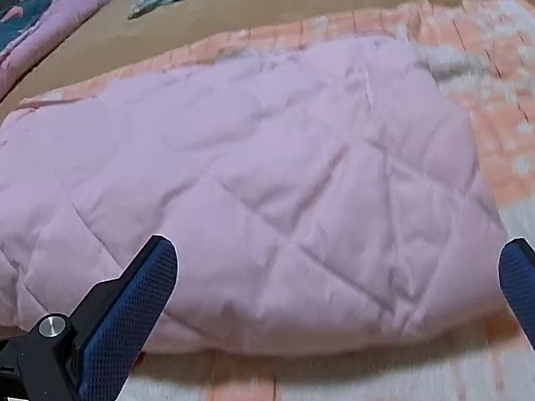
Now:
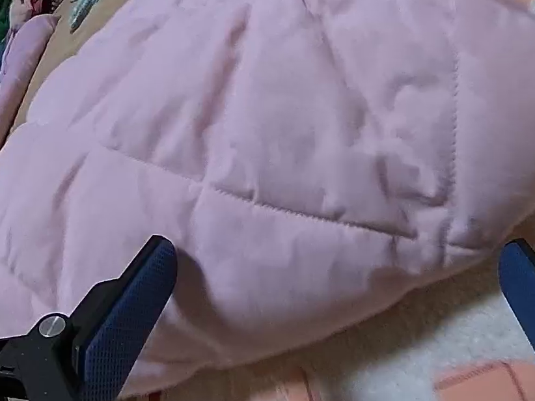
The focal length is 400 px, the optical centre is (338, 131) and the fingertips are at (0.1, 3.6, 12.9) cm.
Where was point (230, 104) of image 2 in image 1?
[321, 202]
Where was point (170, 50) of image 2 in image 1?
[286, 148]
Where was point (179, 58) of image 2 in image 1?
[297, 155]
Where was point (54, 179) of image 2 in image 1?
[162, 183]
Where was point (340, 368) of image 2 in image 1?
[302, 380]
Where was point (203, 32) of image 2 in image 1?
[313, 149]
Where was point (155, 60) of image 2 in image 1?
[271, 147]
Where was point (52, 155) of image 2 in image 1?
[157, 161]
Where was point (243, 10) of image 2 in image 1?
[343, 147]
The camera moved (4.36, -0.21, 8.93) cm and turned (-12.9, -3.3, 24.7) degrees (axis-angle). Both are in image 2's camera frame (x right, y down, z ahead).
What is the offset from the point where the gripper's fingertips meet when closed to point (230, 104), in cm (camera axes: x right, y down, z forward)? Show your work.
In image 1: (321, 202)
Lens distortion: small
Without the rotation = (321, 202) rotated by (12.9, 3.3, -24.7) degrees = (355, 110)
Parallax in x = 355 − 230 = 125 px
Pixels from centre = 355 − 338 = 17 px
Depth = (focal length × move right − pixels from centre × move ahead) / parallax = (400 × 4.36 − 17 × 8.93) / 125 = (1744 − 151.81) / 125 = 1592.19 / 125 = 12.7 cm
Right of the camera = (x − centre x) × depth / focal length = (230 − 338) × 12.7 / 400 = -3.4 cm
Down from the camera = (y − centre y) × depth / focal length = (104 − 131) × 12.7 / 400 = -0.9 cm
From the fingertips = (right, down, depth) − fingertips = (-3.4, -0.9, 12.7) − (0.1, 3.6, 12.9) = (-3.5, -4.5, -0.2) cm
Between the fingers? no
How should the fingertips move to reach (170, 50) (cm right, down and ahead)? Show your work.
In image 1: (286, 148)
Lens distortion: too large to triangulate
Depth by eye ≈ 14.2 cm
Right of the camera ≈ -6.4 cm
Down from the camera ≈ -3.1 cm
From the fingertips = (right, down, depth) − fingertips = (-6.4, -3.1, 14.2) − (0.1, 3.6, 12.9) = (-6.5, -6.7, 1.3) cm
Between the fingers? no
